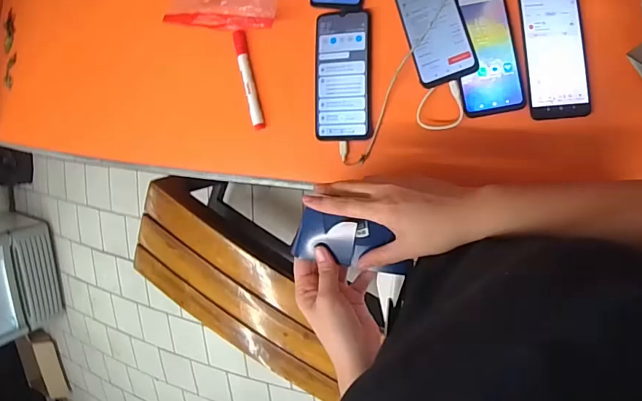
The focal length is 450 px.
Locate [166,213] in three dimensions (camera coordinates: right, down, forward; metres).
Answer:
(-0.409, 0.042, 1.125)

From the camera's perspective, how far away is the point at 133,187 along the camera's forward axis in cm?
168.7

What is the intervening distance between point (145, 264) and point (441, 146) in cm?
99.0

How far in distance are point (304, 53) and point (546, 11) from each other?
0.311 meters

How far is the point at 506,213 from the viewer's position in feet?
1.196

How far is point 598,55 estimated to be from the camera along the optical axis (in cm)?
43.0

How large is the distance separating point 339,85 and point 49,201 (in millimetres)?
1878

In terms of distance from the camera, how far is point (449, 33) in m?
0.480

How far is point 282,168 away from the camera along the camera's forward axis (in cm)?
60.5

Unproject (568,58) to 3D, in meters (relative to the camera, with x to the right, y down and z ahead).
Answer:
(0.281, -0.165, 0.441)

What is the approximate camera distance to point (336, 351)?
412mm

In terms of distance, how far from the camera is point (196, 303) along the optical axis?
3.726ft

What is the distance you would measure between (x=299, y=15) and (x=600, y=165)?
42.8 cm

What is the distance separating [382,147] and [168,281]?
0.852 metres

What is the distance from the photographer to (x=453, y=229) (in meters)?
0.381

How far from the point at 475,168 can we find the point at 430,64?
0.135 metres

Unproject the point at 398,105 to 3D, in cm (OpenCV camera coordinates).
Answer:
(9.2, -11.4, 52.6)

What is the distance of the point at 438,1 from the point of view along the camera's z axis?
479mm
